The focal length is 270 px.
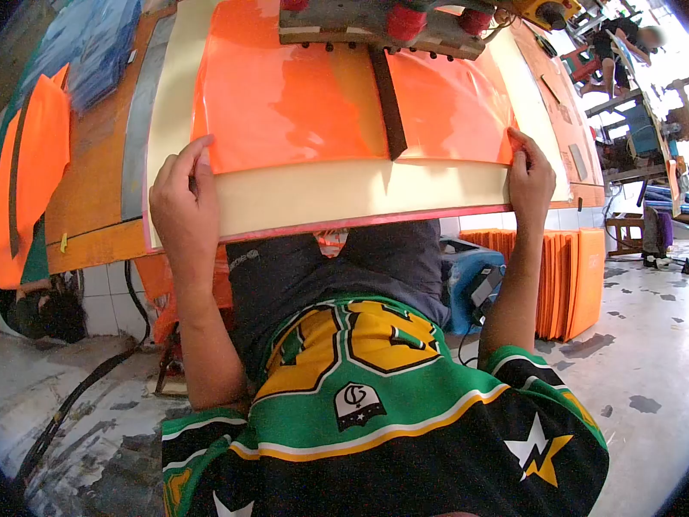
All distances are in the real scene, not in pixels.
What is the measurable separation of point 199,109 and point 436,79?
1.100ft

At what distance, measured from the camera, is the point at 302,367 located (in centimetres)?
30.7

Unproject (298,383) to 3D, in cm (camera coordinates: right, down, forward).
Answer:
(-5.4, 14.5, 28.1)

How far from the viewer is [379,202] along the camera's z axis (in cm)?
30.6

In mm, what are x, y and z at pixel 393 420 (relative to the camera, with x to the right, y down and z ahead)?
(45, 148, 207)

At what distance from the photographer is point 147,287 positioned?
0.96 metres

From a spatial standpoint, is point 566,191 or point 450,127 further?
point 566,191

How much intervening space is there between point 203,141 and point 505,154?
0.42 meters

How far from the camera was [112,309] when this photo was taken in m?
1.03

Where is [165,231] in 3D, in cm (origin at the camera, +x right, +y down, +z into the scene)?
(-18.8, -2.7, 23.1)

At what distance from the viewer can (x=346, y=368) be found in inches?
11.25

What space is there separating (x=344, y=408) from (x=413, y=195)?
255mm

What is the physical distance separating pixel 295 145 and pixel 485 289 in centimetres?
62.9

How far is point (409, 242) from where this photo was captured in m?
0.46

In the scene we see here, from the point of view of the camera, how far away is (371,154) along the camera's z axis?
30.0 cm

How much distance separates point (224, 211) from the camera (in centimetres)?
28.7

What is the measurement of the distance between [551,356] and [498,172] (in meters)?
0.64

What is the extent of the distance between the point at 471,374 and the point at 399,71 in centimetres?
40.9

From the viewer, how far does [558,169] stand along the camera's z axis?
365 mm
